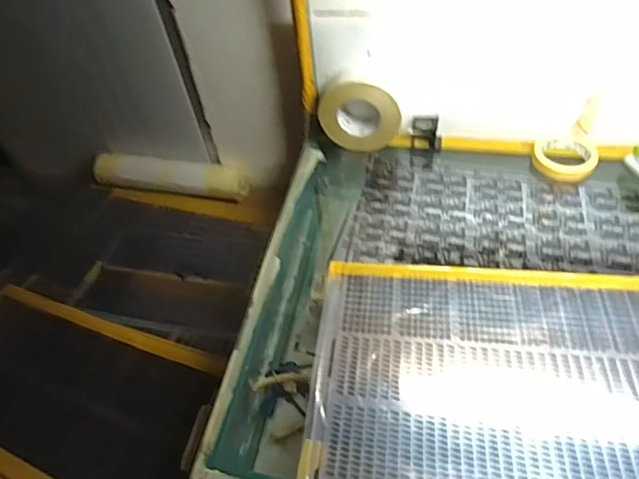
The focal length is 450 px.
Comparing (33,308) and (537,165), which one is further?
(33,308)

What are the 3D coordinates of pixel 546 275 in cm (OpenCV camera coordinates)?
(32.4, 5.1, 64.6)

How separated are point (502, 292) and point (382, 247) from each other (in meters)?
0.18

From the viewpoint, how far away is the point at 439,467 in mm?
496

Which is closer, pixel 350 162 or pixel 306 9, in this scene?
pixel 306 9

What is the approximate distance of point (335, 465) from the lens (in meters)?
0.51

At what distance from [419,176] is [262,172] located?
1.416 feet

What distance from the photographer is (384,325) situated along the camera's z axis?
2.021 feet

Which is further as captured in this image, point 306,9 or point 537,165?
point 537,165

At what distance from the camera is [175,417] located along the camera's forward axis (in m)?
0.98

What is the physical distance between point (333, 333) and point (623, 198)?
0.53m

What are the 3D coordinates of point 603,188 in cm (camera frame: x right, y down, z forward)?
(47.2, -8.4, 75.3)

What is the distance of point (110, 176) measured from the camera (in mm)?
1165

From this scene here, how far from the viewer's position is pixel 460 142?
0.86 m

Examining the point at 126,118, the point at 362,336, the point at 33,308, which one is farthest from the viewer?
the point at 126,118

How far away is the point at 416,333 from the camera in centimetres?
60.4

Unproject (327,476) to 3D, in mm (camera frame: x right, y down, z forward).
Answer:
(9, 261, 500)

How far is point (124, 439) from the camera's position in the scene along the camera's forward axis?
3.137 feet

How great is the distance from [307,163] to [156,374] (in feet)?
1.76

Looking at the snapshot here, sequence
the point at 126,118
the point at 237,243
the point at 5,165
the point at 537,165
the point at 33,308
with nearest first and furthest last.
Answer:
the point at 537,165 < the point at 33,308 < the point at 237,243 < the point at 126,118 < the point at 5,165

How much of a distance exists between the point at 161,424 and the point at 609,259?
90.1cm

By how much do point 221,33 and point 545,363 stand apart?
77.7cm

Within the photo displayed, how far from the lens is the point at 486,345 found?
0.58 metres
